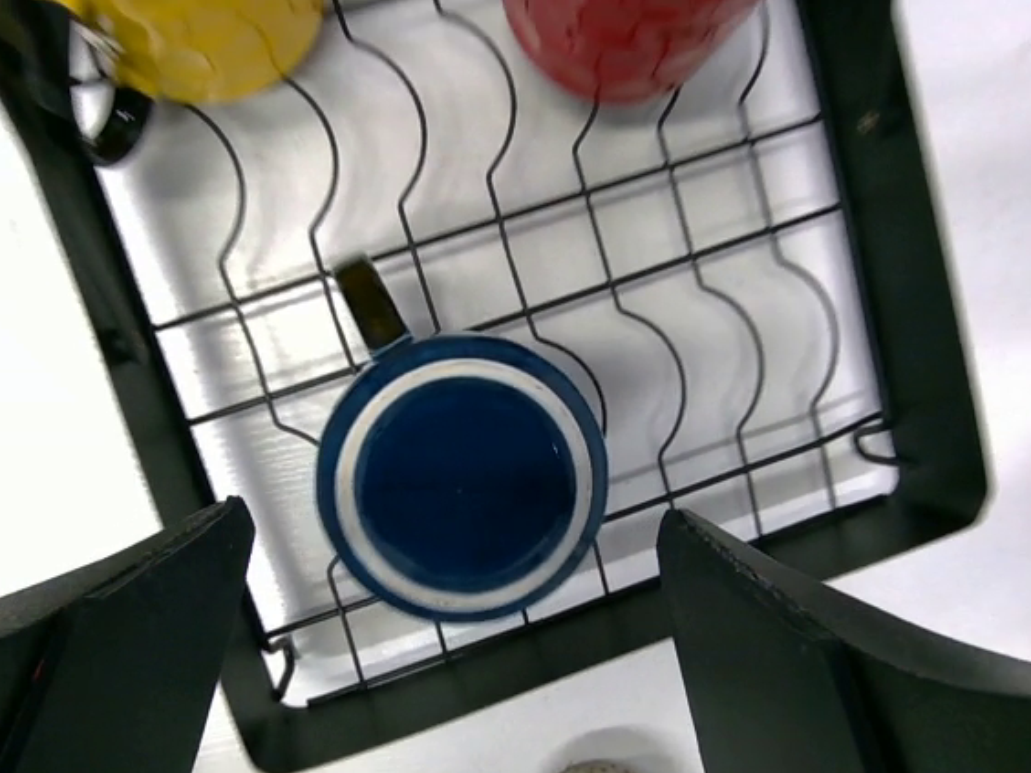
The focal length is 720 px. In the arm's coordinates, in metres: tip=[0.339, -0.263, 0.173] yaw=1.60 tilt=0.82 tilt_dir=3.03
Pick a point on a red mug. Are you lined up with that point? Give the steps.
Red mug: pixel (607, 46)
Going straight down, the gripper lands at: (435, 487)
Gap right in the image ≈ 0.060 m
Gap up in the image ≈ 0.141 m
Image right, in the arm's axes = (cos(yaw), sin(yaw)) = (cos(1.60), sin(1.60)) = (-0.029, 1.000)
Image up, in the arm's axes = (-sin(yaw), cos(yaw)) = (-1.000, -0.029)
Move = gap right * image right + gap up * image up = 0.060 * (-0.029, 1.000) + 0.141 * (-1.000, -0.029) = (-0.143, 0.056) m
Goal = tip + move = (0.339, -0.263) + (-0.143, 0.056) = (0.196, -0.207) m
Length of the move = sqrt((-0.143)^2 + 0.056^2) = 0.154 m
Lined up (within 0.02 m)? 0.154 >= 0.02, so no
